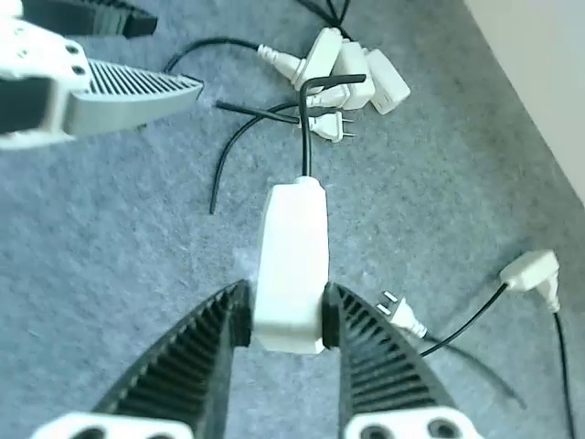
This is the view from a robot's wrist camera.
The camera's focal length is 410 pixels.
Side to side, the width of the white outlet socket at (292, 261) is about 0.9 in.
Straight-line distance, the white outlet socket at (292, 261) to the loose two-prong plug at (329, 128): 8.6 in.
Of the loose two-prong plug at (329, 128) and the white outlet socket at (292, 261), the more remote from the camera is the loose two-prong plug.
